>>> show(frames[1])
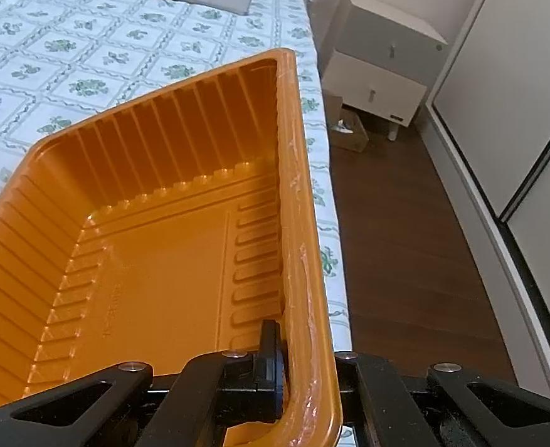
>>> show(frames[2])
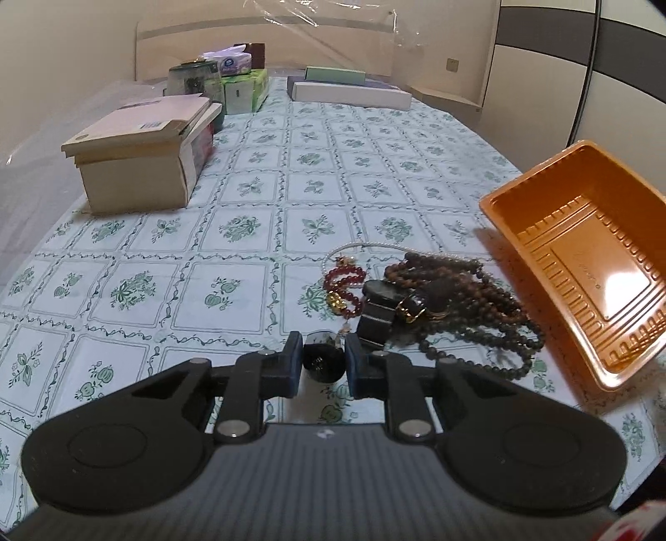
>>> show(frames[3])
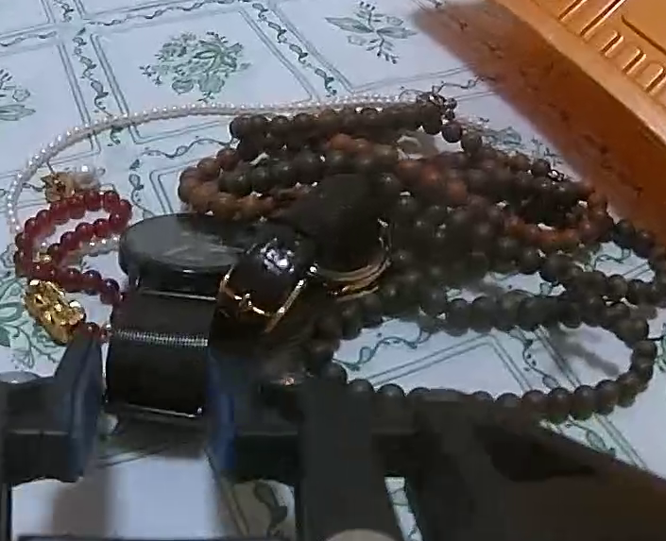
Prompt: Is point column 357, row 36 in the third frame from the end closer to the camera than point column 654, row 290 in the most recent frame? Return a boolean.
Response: False

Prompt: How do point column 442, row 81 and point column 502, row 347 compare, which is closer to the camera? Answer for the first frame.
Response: Point column 502, row 347

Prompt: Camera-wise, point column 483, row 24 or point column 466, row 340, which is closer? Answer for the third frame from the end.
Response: Point column 466, row 340

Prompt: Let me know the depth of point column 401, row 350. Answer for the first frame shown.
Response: 1.08 m

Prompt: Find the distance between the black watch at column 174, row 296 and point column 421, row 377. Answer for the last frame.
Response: 0.07 m

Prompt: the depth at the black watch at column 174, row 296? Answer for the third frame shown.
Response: 0.17 m

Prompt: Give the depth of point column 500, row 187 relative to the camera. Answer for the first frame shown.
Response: 1.43 m

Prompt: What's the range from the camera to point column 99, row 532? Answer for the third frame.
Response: 0.15 m

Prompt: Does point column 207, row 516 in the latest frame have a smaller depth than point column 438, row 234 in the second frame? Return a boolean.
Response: True

